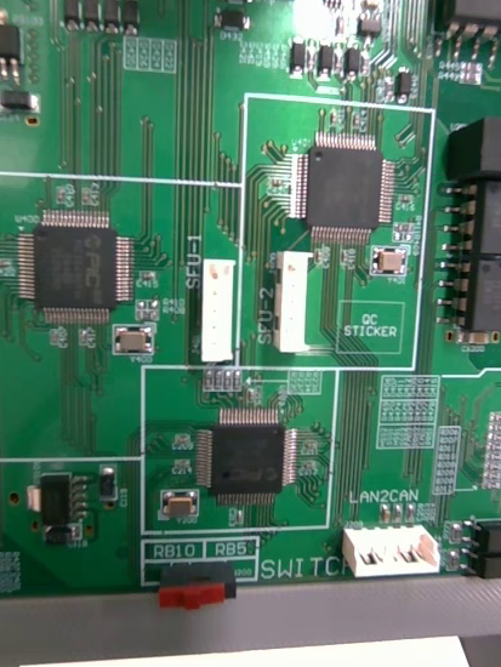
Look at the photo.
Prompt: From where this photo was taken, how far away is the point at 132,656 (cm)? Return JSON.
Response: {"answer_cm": 6.9}

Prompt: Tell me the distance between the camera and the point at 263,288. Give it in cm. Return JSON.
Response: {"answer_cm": 6.3}

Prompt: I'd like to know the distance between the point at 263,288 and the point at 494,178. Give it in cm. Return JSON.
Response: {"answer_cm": 3.2}

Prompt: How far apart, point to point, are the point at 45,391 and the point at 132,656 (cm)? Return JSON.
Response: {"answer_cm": 4.1}

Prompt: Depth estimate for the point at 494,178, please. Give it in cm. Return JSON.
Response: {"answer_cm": 6.0}

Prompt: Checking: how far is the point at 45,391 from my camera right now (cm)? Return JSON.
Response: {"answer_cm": 6.1}

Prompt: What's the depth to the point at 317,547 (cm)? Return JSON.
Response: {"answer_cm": 6.9}

